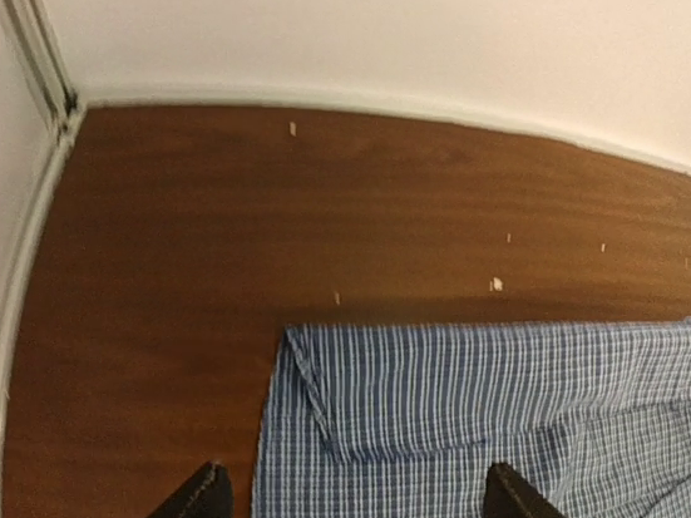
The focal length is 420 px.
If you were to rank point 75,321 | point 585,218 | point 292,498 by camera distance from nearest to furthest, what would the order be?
1. point 292,498
2. point 75,321
3. point 585,218

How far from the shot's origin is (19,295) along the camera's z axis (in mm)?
249

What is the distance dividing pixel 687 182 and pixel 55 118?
2.532 feet

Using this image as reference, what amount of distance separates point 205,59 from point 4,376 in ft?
1.03

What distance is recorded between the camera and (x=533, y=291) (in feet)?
1.04

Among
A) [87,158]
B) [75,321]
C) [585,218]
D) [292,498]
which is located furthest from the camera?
[585,218]

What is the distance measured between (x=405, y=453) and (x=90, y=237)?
0.27m

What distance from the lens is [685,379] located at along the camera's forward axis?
284 millimetres

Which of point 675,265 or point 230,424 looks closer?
point 230,424

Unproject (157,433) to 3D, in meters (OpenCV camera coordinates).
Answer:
(-0.117, 0.107, 0.228)

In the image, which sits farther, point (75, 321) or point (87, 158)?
point (87, 158)

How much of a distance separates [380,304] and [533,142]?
0.26 metres

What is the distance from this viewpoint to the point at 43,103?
0.33 metres

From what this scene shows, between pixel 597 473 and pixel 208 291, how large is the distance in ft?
1.04

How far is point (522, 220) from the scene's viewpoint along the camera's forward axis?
0.35 metres

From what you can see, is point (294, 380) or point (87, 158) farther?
point (87, 158)

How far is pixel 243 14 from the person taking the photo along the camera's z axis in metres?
0.31

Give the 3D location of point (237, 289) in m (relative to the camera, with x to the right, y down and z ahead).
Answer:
(-0.073, 0.020, 0.281)

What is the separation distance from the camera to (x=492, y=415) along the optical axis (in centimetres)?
26.3

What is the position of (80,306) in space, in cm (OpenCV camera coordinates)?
(-18.6, 3.2, 25.5)

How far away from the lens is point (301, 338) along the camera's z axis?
259 millimetres

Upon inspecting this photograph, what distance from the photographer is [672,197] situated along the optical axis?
0.42 meters

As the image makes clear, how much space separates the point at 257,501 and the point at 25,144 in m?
0.36
